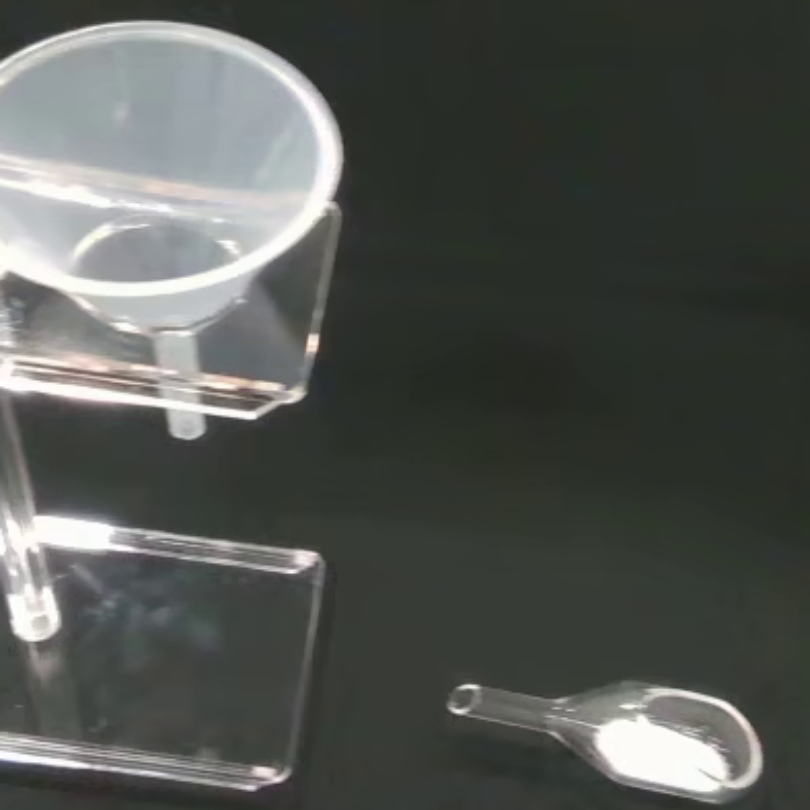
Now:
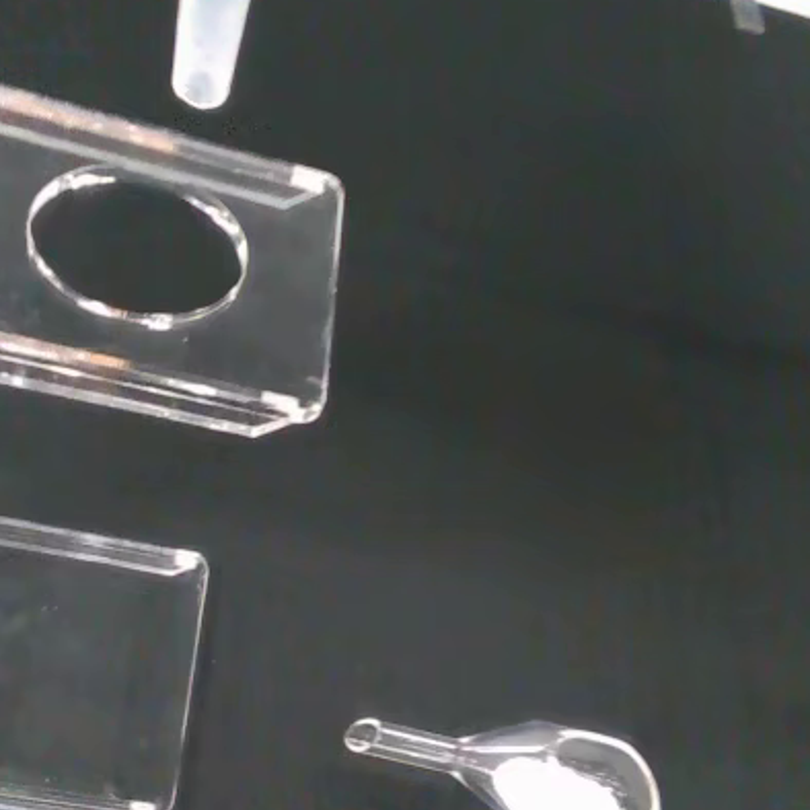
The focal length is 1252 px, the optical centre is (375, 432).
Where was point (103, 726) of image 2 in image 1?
[233, 702]
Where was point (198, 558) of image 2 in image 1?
[315, 556]
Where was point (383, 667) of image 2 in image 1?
[489, 641]
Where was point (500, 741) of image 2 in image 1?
[595, 701]
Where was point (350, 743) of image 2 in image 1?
[452, 706]
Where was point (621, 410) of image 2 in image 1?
[733, 389]
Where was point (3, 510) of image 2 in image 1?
[147, 524]
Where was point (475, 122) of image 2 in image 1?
[585, 133]
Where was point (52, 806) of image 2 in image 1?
[189, 771]
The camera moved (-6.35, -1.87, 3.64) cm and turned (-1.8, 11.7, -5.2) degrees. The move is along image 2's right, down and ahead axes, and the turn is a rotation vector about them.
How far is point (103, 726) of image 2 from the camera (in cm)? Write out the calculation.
In image 1: (233, 702)
Lens distortion: small
With the camera's turn undone = (233, 702) rotated by (1.8, -11.7, 5.2) degrees = (-57, 646)
Parallax in x = -57 - 103 = -160 px
Pixels from centre = -57 - 375 = -432 px
Depth = (focal length * move right - pixels from centre * move ahead) / parallax = (1252 * (-6.35) - (-432) * 3.64) / (-160) = (-7950.2 - (-1572.48)) / (-160) = -6377.72 / (-160) = 39.9 cm
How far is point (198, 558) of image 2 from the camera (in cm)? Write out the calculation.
In image 1: (315, 556)
Lens distortion: small
With the camera's turn undone = (315, 556) rotated by (1.8, -11.7, 5.2) degrees = (44, 502)
Parallax in x = 44 - 198 = -154 px
Pixels from centre = 44 - 375 = -331 px
Depth = (focal length * move right - pixels from centre * move ahead) / parallax = (1252 * (-6.35) - (-331) * 3.64) / (-154) = (-7950.2 - (-1204.84)) / (-154) = -6745.36 / (-154) = 43.8 cm
